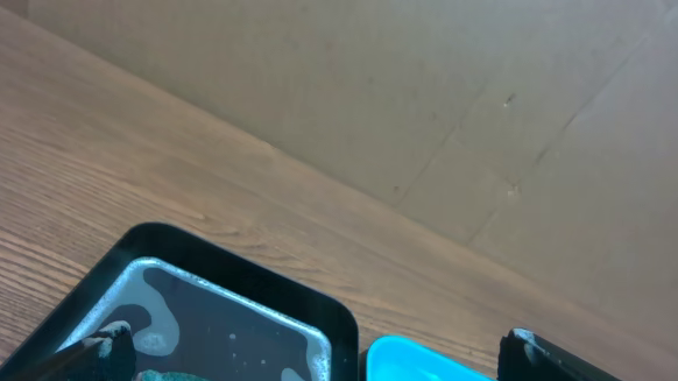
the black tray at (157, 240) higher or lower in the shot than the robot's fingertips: higher
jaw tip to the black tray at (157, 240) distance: 23.1 centimetres
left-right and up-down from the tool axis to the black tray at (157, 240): 12.3 centimetres to the left, 7.6 centimetres down
